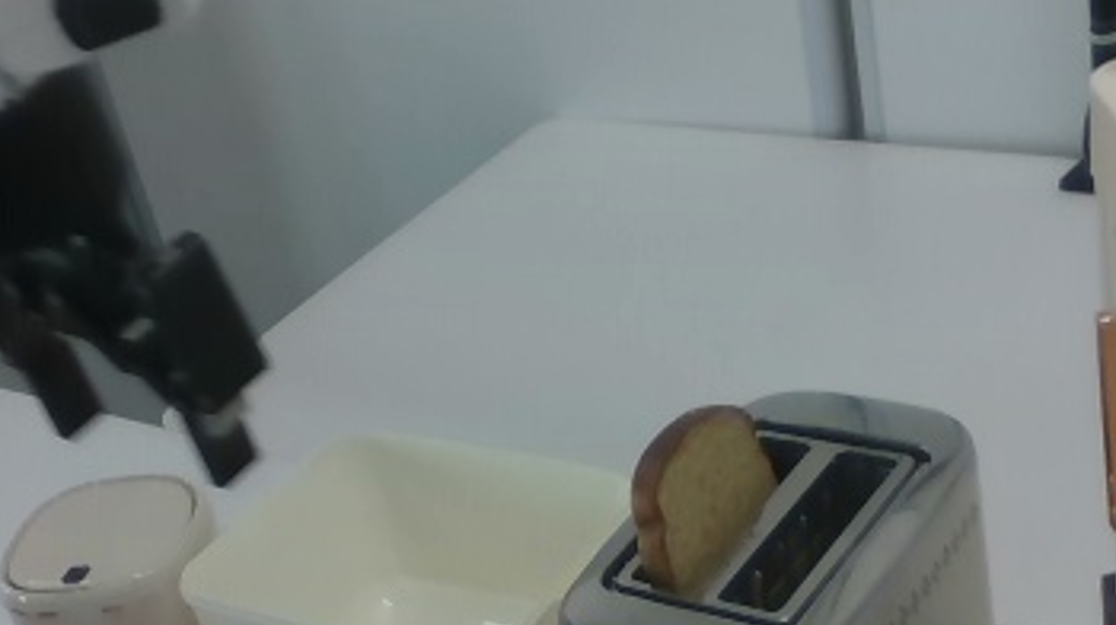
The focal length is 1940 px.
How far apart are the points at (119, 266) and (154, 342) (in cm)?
3.3
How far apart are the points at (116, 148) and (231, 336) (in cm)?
7.6
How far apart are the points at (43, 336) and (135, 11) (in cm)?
18.1
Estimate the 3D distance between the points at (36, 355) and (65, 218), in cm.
11.5
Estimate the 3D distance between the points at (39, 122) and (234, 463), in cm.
14.5
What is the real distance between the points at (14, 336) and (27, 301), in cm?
2.3
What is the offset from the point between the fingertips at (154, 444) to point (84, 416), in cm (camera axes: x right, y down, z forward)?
-3.3, -1.2, 2.6
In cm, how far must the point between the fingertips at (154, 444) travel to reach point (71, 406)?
4.4
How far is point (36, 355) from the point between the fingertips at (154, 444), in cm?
5.8
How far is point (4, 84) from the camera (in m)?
0.616
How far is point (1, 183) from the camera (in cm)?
63.9
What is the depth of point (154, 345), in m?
0.688
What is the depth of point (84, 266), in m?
0.670
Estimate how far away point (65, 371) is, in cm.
76.8
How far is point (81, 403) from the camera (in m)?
0.777
